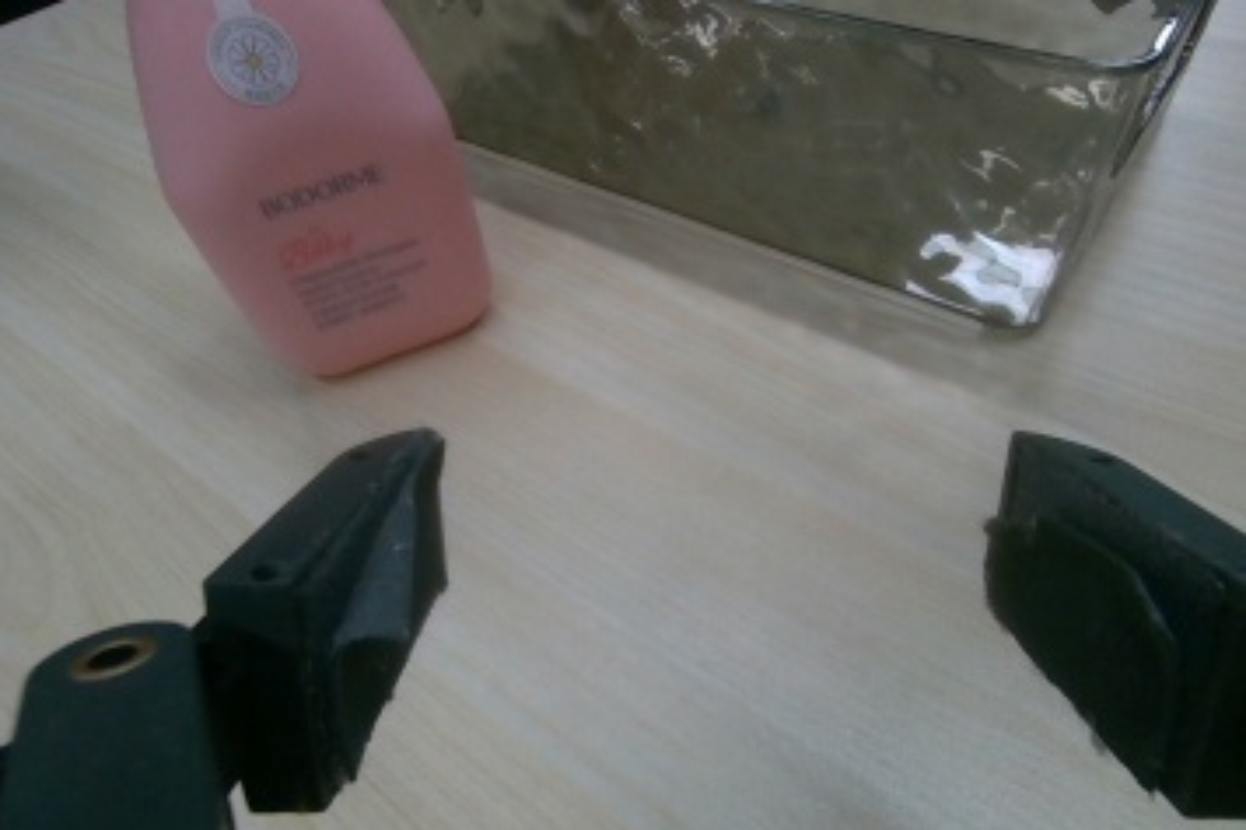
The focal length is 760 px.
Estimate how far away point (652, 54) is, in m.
0.216
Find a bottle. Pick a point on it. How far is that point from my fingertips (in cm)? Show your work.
Where the fingertips would meet: at (706, 464), depth: about 11.2 cm
Bottle: at (295, 113), depth: about 16.9 cm
Forward = object depth - fingertip depth = 16.9 - 11.2 = 5.7 cm
Right of the fingertips: about -8.7 cm
Down from the fingertips: about -7.5 cm
Distance = sqrt(forward^2 + right^2 + down^2) = sqrt(5.7^2 + (-8.7)^2 + (-7.5)^2) = 12.8 cm
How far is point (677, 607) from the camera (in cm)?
17.1
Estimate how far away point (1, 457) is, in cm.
22.0
